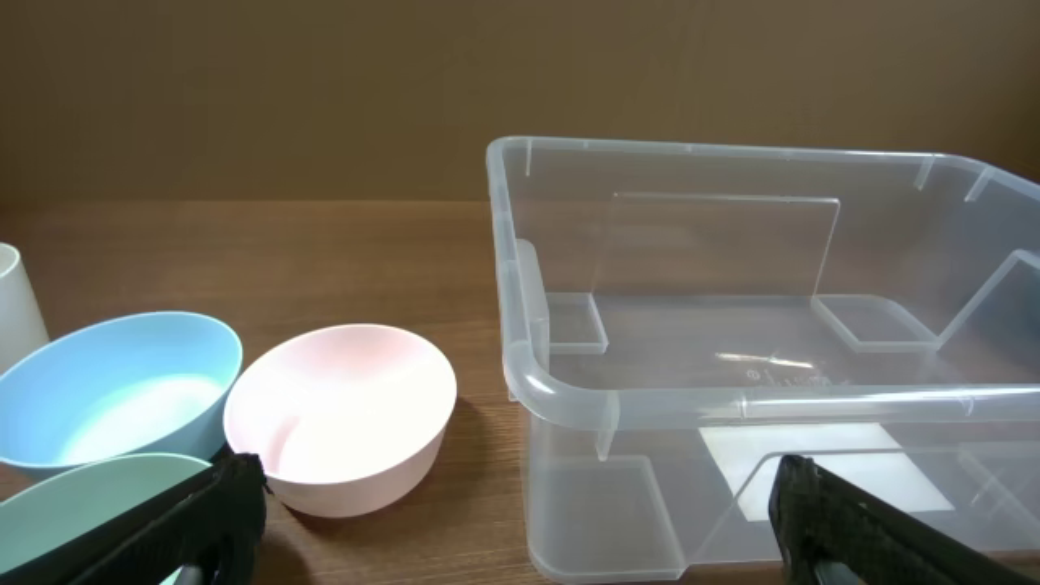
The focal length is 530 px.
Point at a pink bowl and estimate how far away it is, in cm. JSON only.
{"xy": [342, 400], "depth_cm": 33.0}
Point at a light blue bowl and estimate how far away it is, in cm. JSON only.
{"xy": [117, 390], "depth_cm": 32.7}
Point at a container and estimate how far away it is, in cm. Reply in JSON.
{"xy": [771, 299], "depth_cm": 46.2}
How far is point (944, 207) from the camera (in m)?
0.41
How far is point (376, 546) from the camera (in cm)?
25.8
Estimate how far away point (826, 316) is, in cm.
44.9
